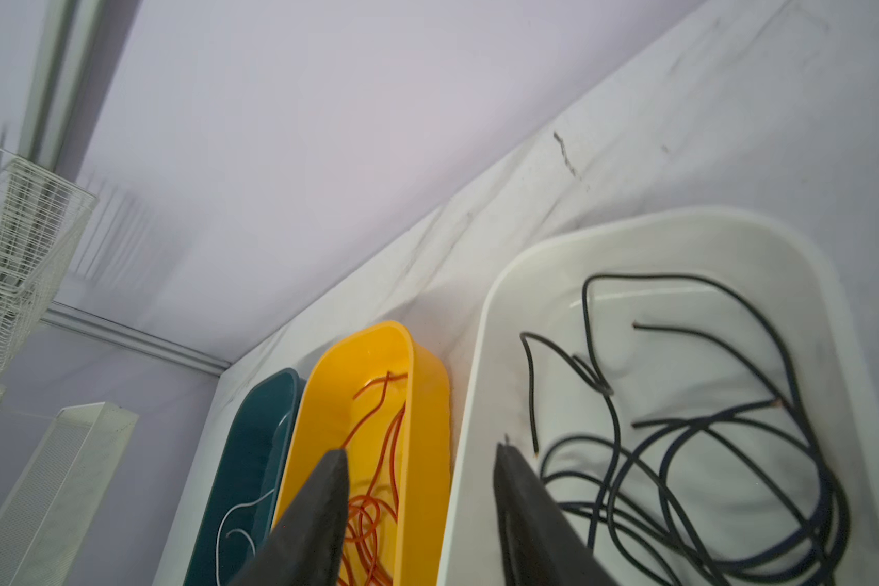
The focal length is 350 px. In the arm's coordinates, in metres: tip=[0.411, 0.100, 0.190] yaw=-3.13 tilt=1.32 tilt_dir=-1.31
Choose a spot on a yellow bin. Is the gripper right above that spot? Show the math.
Yellow bin: at (380, 350)
Where the gripper would land: (635, 534)
Gap right in the picture ≈ -0.174 m
Gap up in the picture ≈ 0.158 m
Picture right, in the arm's axes = (cos(yaw), sin(yaw)) = (cos(-3.13), sin(-3.13)) = (-1.000, -0.012)
Picture up, in the arm's axes = (-sin(yaw), cos(yaw)) = (0.012, -1.000)
Move = gap right * picture right + gap up * picture up = -0.174 * (-1.000, -0.012) + 0.158 * (0.012, -1.000) = (0.176, -0.156) m
Target = tip + move = (0.411, 0.100) + (0.176, -0.156) = (0.587, -0.056) m
Distance to move = sqrt(0.176^2 + (-0.156)^2) = 0.235 m
Lined up (within 0.02 m)? 0.235 >= 0.02, so no
